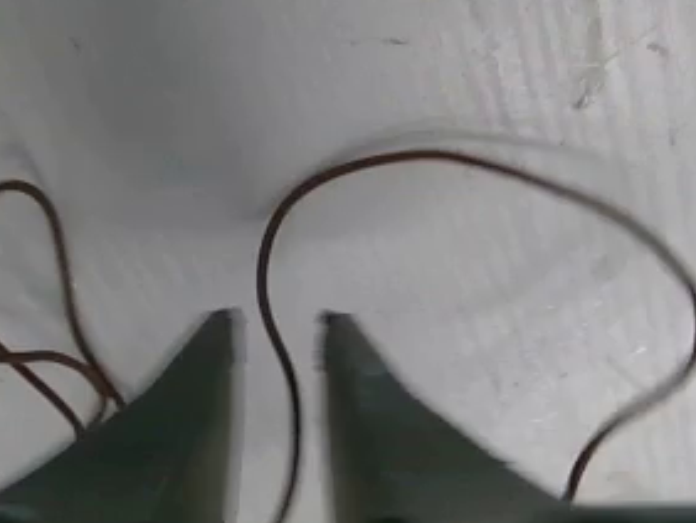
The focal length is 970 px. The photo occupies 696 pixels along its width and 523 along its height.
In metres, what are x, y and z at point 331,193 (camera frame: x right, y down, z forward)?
(-0.003, -0.011, 0.159)

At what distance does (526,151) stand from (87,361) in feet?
0.283

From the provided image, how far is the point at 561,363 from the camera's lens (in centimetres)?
17.8

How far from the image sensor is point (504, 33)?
5.73 inches

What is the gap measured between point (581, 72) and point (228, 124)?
0.055 meters

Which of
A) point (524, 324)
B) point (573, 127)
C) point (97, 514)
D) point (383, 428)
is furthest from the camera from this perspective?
point (524, 324)

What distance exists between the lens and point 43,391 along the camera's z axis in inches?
7.10

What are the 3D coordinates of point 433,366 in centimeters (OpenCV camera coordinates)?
(1.5, 1.9, 17.8)

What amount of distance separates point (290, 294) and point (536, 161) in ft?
0.155

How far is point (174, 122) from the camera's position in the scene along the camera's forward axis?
0.152 metres

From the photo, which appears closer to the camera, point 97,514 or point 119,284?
point 97,514

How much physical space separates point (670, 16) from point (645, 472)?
91mm

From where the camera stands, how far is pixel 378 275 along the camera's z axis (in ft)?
0.551

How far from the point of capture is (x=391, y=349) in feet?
0.578

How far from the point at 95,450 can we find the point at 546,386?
0.354 ft

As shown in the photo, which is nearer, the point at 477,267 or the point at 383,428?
the point at 383,428

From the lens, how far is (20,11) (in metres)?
0.142

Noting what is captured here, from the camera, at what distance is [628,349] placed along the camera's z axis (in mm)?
177

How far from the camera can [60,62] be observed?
14.6 cm

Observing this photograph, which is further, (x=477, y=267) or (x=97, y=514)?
(x=477, y=267)

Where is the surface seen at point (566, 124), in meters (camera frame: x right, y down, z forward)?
(0.033, -0.021, 0.153)

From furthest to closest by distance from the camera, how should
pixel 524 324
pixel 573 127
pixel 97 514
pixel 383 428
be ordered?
pixel 524 324, pixel 573 127, pixel 383 428, pixel 97 514
